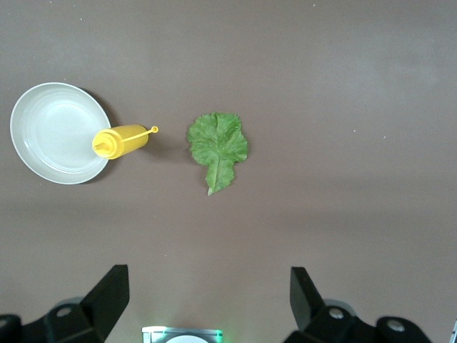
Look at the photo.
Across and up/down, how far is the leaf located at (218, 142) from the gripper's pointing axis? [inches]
Shift 0.4 inches left and 2.9 inches up.
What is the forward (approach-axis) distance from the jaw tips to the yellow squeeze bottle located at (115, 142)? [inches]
Estimated 10.3 inches.
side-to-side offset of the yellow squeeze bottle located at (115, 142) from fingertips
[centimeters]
Approximately 16.0 centimeters left.
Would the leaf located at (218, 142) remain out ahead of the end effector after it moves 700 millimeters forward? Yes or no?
No
